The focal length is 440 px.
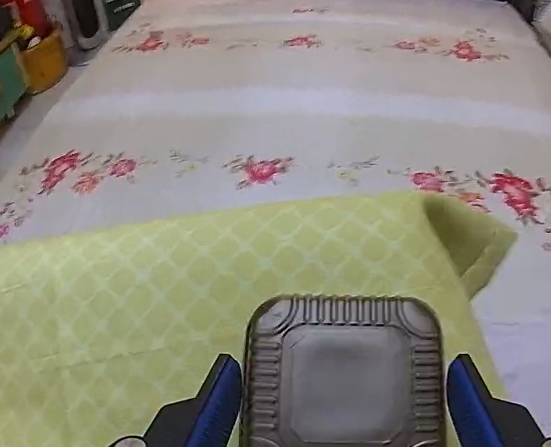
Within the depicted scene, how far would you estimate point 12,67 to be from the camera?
1.594 metres

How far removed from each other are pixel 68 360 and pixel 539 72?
1.596m

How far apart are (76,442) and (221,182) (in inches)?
34.41

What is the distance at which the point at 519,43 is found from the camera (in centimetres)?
141.5

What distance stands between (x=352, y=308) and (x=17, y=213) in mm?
1137

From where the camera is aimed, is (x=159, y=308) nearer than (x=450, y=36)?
Yes

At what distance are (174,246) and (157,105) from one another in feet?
3.862

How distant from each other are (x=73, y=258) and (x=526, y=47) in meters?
1.735

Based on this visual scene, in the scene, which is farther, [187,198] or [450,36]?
[450,36]

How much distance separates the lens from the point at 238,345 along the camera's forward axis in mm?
151

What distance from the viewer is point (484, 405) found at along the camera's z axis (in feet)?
0.272

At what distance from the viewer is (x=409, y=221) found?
0.570ft

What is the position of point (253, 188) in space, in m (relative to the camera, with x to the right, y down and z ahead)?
(-0.049, -0.076, 0.969)

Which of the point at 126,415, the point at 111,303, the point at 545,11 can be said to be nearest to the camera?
the point at 126,415

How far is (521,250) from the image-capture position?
789mm

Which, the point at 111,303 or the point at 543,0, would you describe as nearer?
the point at 111,303

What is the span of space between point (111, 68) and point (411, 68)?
105.4 centimetres

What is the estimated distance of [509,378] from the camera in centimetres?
62.2

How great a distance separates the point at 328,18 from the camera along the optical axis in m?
1.584

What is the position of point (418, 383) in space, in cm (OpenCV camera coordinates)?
(3.8, 4.4, 11.0)

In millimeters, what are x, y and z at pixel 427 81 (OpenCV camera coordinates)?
(445, -437, 1225)

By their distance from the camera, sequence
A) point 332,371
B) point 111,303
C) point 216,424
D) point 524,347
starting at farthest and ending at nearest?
1. point 524,347
2. point 111,303
3. point 332,371
4. point 216,424

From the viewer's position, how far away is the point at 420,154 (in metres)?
1.003
